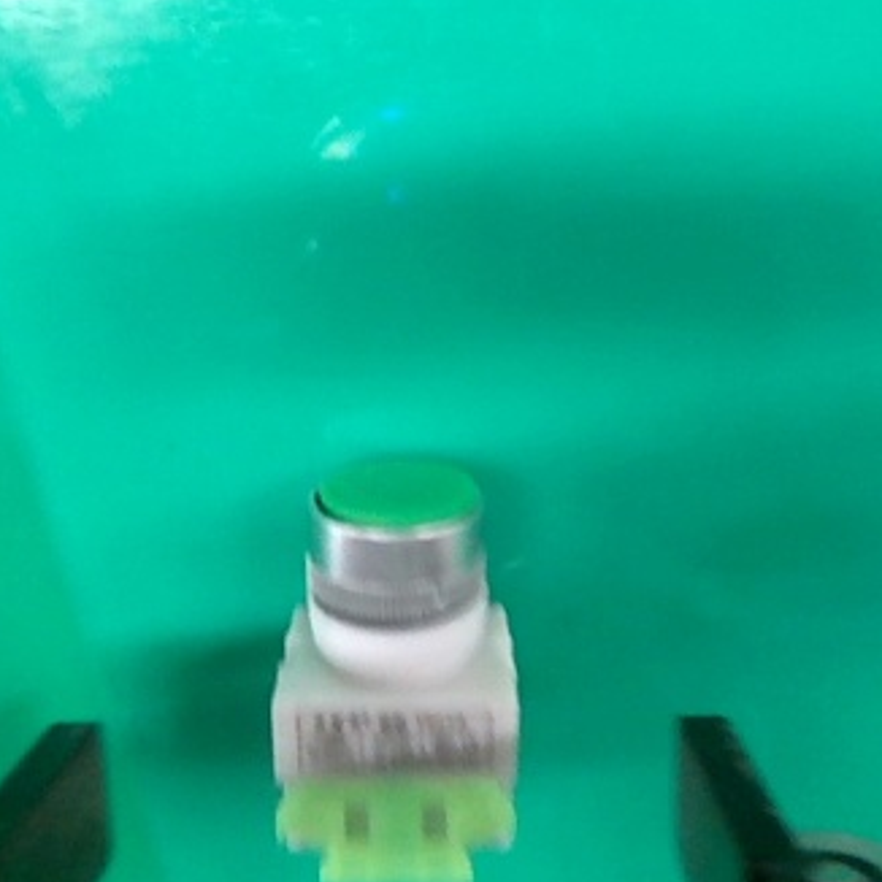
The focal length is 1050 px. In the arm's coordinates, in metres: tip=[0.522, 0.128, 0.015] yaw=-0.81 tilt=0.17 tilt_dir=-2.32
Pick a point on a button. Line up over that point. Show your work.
Button: pixel (396, 672)
Where the gripper would land: (394, 794)
Offset right in the image ≈ 0.001 m
Offset up in the image ≈ 0.023 m
Image right, in the arm's axes = (cos(yaw), sin(yaw)) = (cos(-0.81), sin(-0.81)) = (0.689, -0.724)
Image up, in the arm's axes = (-sin(yaw), cos(yaw)) = (0.724, 0.689)
Move = offset right × image right + offset up × image up = 0.001 × (0.689, -0.724) + 0.023 × (0.724, 0.689) = (0.017, 0.015) m
Goal = tip + move = (0.522, 0.128) + (0.017, 0.015) = (0.539, 0.143) m
Distance to move = √(0.017² + 0.015²) = 0.023 m
Lined up already (within 0.02 m)? 0.023 ≥ 0.02, so no
